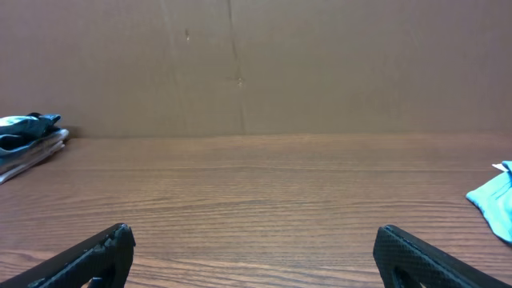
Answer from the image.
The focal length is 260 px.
Q: How should I move, left or right, to get my gripper in line with the light blue garment at <491, 197>?
A: Right
Q: How much more must the gripper move forward for its fingers to be level with the light blue garment at <491, 197>?
A: Approx. 22.3 centimetres
